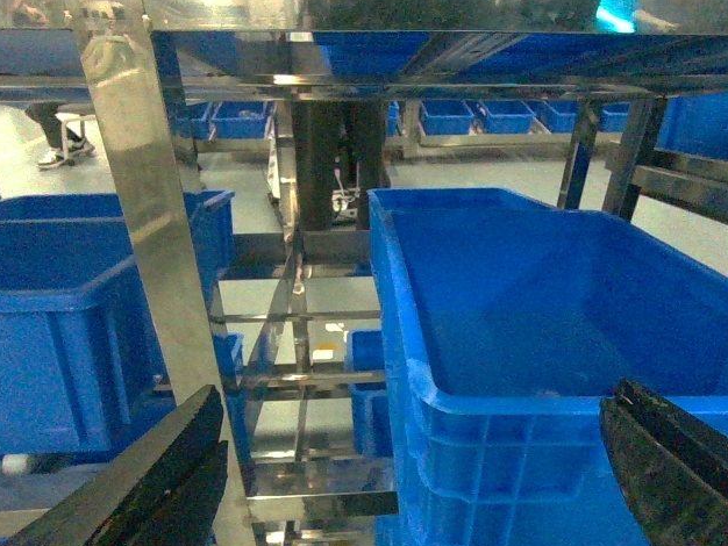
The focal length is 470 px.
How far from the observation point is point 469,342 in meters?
0.647

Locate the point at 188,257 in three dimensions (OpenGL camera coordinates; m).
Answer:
(-0.107, 0.009, -0.291)

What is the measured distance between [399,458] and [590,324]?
0.430 metres

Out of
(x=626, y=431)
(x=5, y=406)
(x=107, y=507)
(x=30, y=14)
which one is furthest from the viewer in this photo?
(x=5, y=406)

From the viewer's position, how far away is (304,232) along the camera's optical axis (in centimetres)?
110.2

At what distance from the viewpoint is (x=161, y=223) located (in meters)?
0.279

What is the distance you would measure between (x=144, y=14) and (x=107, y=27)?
19 mm

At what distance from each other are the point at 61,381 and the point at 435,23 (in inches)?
16.66

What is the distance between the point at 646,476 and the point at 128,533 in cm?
8.9

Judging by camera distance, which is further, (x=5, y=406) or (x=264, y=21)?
(x=5, y=406)

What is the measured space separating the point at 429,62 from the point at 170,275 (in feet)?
1.034

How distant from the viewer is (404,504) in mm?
347

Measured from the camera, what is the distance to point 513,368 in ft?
1.943

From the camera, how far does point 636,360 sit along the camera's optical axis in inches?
22.91

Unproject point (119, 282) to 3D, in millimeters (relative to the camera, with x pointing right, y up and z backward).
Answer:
(-233, -10, -455)

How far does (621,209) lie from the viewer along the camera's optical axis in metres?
1.037

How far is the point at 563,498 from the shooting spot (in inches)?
11.05

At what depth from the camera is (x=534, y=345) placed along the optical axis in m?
0.638

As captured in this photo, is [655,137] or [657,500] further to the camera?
[655,137]

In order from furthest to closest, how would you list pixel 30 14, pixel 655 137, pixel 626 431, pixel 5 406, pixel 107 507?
pixel 655 137
pixel 5 406
pixel 30 14
pixel 626 431
pixel 107 507

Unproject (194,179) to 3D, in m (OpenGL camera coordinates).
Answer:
(-0.103, 0.057, -0.291)

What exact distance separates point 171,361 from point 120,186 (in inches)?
5.02

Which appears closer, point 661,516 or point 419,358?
point 661,516
